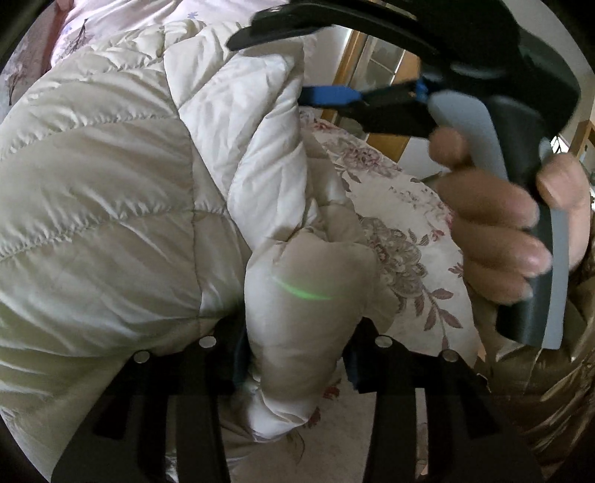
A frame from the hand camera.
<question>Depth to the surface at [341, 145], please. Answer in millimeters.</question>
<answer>454</answer>
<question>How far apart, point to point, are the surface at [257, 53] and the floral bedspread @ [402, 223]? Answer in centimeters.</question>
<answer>27.9</answer>
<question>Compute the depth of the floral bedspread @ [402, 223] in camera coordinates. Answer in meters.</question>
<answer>0.298</answer>
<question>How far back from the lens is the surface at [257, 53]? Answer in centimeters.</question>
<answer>8.6</answer>
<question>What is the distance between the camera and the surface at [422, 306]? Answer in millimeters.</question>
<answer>196</answer>
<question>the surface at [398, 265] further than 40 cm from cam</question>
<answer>Nope</answer>
